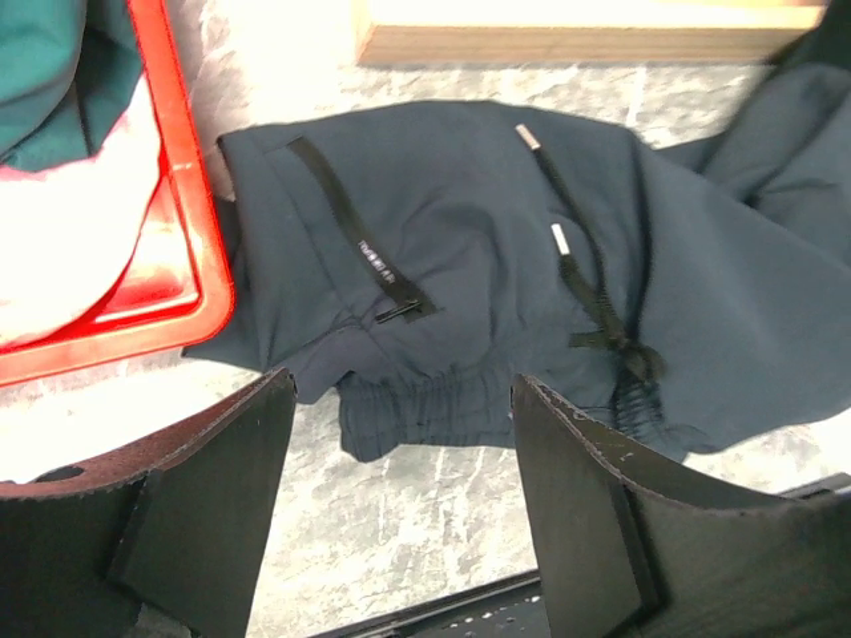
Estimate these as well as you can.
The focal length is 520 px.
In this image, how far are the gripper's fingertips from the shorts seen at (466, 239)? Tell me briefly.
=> Close to 0.150 m.
